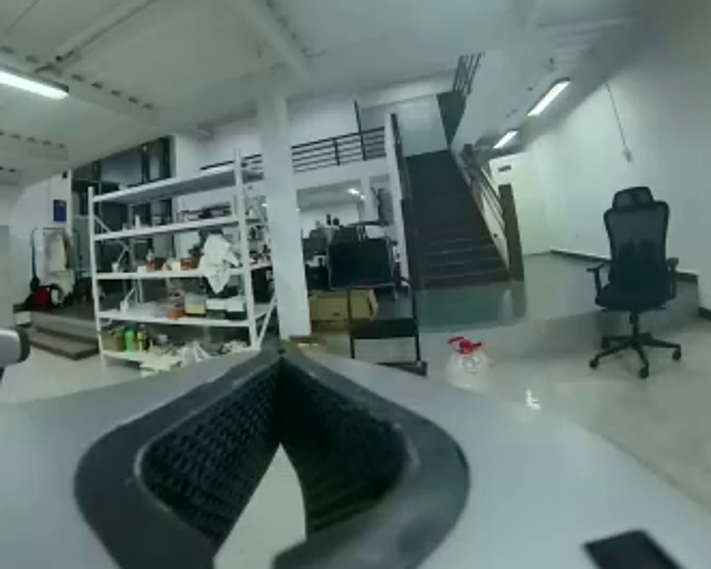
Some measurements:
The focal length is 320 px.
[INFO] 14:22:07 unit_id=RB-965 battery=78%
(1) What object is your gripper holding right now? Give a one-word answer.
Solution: Nothing
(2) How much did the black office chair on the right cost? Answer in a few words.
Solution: Can't tell from the photo
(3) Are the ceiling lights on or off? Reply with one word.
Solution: On
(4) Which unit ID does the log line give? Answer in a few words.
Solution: RB-965
(5) Using depth, how far is the spot at (467, 353) from the cart at (383, 333) (feet)?
Solution: 2.5 ft.
